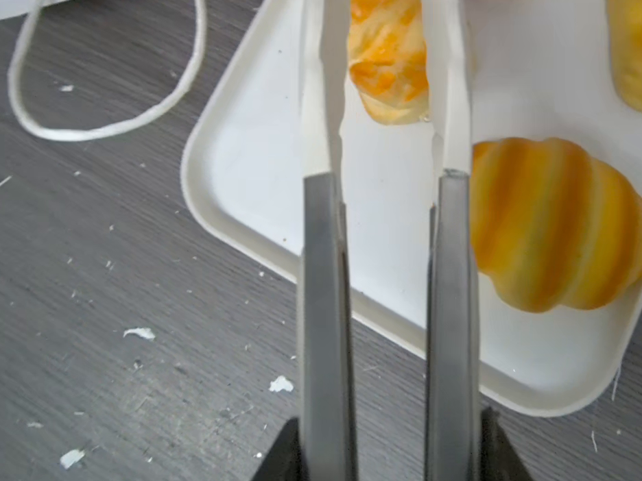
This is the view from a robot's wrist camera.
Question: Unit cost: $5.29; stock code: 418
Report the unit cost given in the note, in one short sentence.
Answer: The unit cost is $5.29.

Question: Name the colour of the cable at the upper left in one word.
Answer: White

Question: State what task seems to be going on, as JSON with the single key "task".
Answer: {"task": "picking up or placing an item in a white tray with a gripper"}

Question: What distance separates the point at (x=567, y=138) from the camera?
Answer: about 206 millimeters

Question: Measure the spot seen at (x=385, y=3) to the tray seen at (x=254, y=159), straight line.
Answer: about 100 millimeters

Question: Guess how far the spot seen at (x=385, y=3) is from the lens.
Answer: about 185 millimeters

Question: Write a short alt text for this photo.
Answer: Gripper over a tray of yellow-orange items

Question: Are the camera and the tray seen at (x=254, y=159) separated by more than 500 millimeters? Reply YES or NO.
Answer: NO

